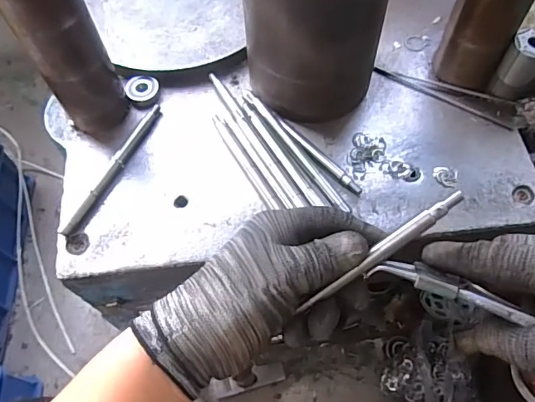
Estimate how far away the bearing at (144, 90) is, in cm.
51.8
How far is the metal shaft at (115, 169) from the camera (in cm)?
47.4
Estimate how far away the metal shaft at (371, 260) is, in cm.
30.4
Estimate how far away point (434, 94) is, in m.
0.501
